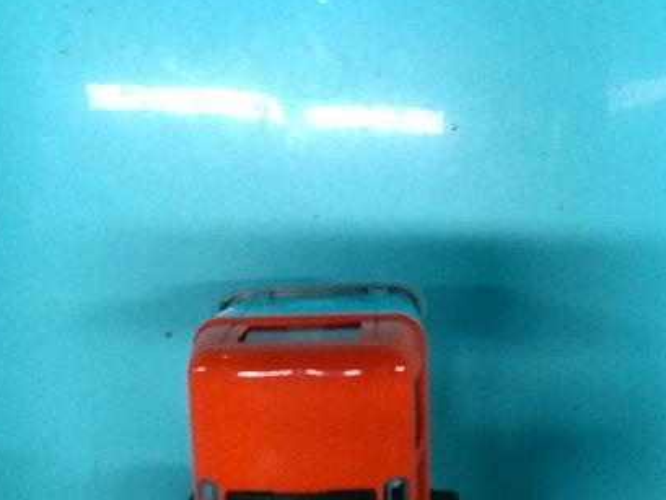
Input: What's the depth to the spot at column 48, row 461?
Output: 18.9cm
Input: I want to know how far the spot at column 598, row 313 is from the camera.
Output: 17.6cm
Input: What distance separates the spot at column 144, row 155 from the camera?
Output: 17.9cm
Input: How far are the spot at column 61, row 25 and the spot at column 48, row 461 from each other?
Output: 12.5cm
